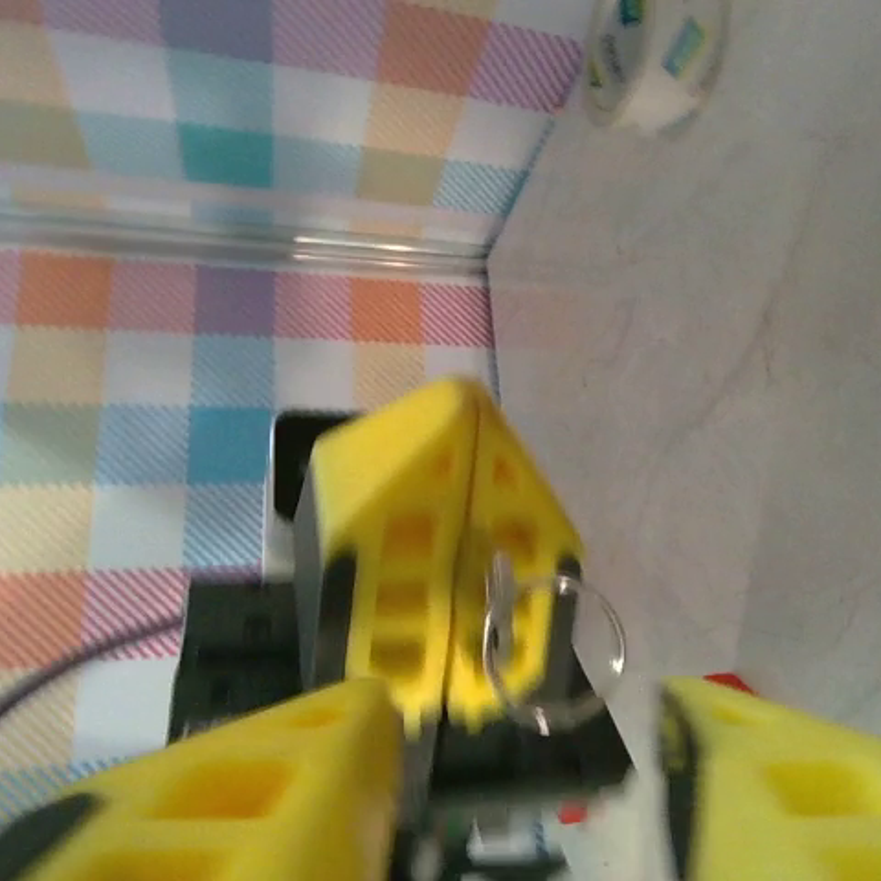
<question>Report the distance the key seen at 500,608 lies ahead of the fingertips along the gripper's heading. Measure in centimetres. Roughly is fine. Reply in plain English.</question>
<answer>The remaining forward travel before the fingers are even with the key seen at 500,608 is 4 cm.</answer>
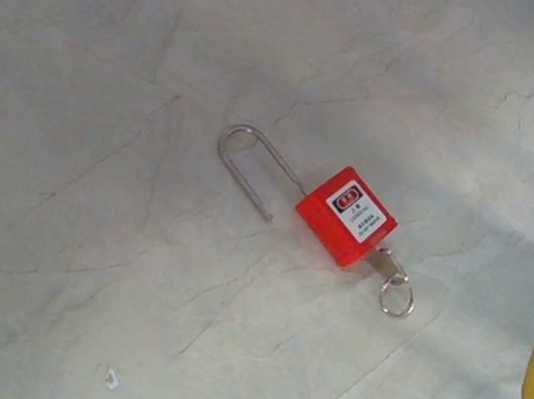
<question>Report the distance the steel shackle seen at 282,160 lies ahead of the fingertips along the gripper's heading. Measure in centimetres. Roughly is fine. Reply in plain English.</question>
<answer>The remaining forward travel before the fingers are even with the steel shackle seen at 282,160 is 25 cm.</answer>
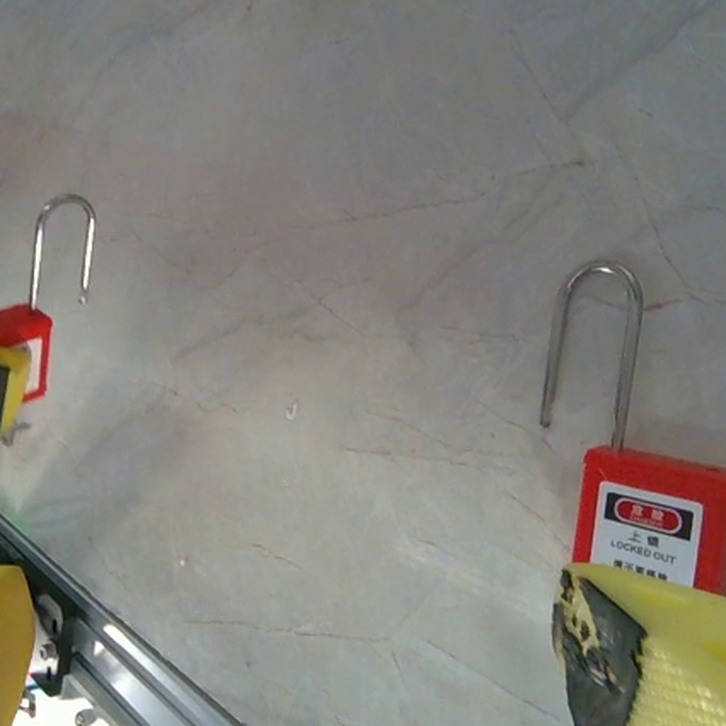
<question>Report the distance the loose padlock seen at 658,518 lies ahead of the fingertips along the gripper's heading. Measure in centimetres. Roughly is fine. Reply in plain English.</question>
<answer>The remaining forward travel before the fingers are even with the loose padlock seen at 658,518 is 8 cm.</answer>
